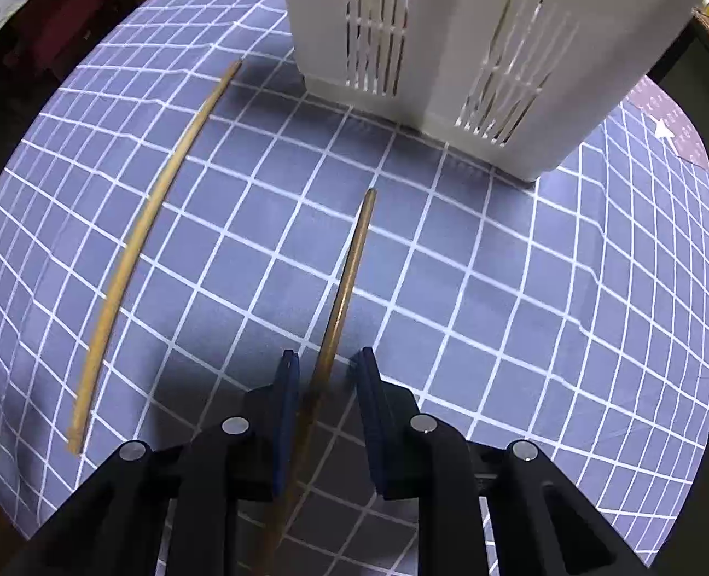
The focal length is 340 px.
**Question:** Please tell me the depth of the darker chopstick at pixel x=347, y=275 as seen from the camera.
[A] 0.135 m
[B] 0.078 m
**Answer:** A

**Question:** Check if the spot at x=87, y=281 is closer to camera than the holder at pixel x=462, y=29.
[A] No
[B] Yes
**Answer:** A

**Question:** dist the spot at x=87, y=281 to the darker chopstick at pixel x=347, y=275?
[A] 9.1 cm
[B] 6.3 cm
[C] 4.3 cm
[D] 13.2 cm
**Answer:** D

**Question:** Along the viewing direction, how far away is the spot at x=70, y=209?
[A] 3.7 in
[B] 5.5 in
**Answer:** B

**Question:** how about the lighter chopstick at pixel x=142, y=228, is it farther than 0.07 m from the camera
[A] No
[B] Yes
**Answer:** B

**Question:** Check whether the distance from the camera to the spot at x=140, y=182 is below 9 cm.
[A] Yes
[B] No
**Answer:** B

